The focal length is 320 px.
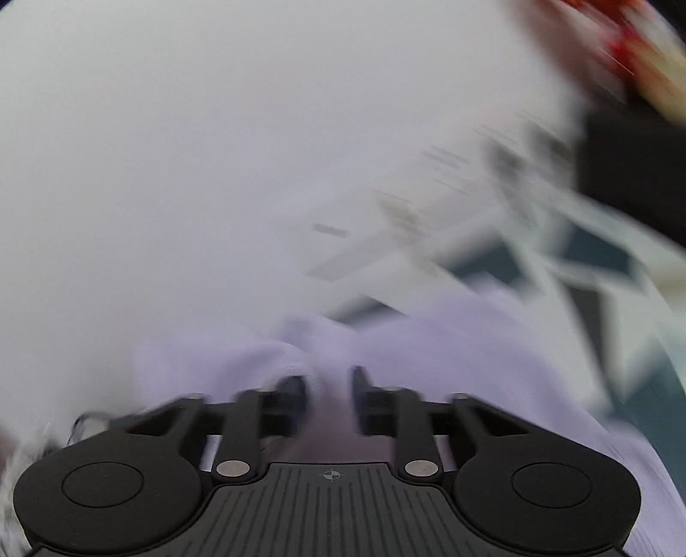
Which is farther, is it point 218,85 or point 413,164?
point 413,164

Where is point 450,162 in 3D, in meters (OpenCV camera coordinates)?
(0.143, -0.155, 0.333)

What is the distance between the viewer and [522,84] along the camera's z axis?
0.960 feet

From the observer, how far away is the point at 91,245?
29.5 centimetres

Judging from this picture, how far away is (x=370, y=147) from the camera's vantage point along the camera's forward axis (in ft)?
1.025

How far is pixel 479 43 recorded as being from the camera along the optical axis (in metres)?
0.263

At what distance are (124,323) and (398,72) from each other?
0.438 metres

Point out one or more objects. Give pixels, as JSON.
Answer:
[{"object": "lavender garment", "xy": [429, 343]}]

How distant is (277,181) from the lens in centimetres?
31.2

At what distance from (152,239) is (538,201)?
510 mm

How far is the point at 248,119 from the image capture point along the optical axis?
0.276m

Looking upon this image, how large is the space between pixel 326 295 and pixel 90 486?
0.351 meters

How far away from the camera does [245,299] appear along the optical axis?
0.368 meters

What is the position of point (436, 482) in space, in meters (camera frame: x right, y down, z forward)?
(0.021, 0.037, 0.052)

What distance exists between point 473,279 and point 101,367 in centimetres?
51.8

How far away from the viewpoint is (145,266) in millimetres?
324

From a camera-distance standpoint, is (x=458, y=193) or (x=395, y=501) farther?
(x=458, y=193)

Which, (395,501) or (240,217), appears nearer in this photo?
(395,501)
